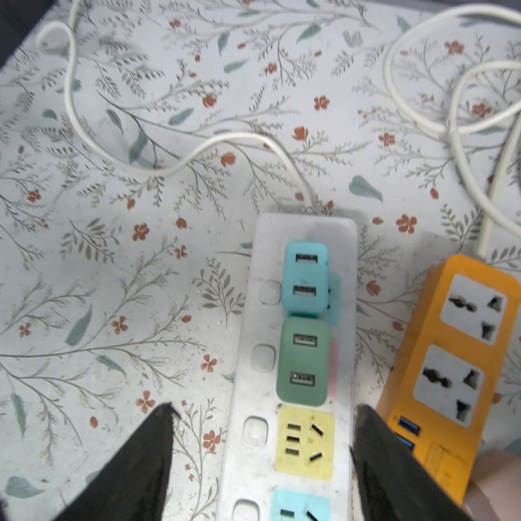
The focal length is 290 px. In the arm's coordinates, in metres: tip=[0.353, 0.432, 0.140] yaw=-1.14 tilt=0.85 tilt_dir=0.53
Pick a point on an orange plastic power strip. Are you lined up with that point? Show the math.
Orange plastic power strip: at (448, 362)
Spot straight below the gripper: (284, 403)
Error right in the image ≈ 0.104 m
Error up in the image ≈ 0.024 m
Image right, in the arm's axes = (cos(yaw), sin(yaw)) = (cos(-1.14), sin(-1.14)) = (0.418, -0.909)
Image up, in the arm's axes = (-sin(yaw), cos(yaw)) = (0.909, 0.418)
Move = error right × image right + error up × image up = 0.104 × (0.418, -0.909) + 0.024 × (0.909, 0.418) = (0.065, -0.085) m
Goal = tip + move = (0.353, 0.432) + (0.065, -0.085) = (0.418, 0.347) m
Distance to move = √(0.065² + (-0.085)²) = 0.107 m
Lined up (within 0.02 m)? 0.107 ≥ 0.02, so no
